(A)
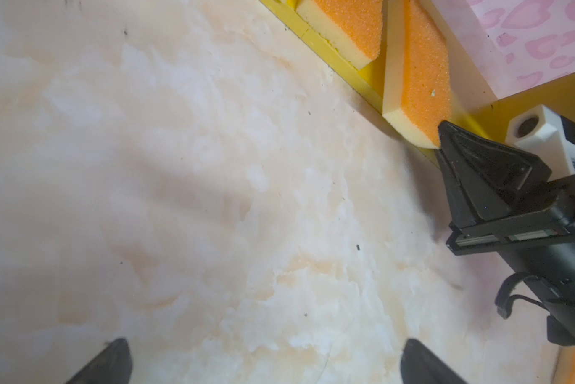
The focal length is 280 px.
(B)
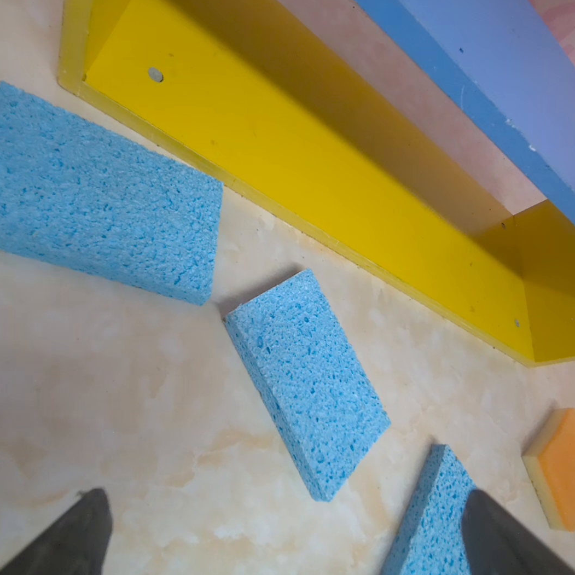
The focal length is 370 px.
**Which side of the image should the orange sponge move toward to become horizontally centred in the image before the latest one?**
left

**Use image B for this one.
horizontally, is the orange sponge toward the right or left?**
right

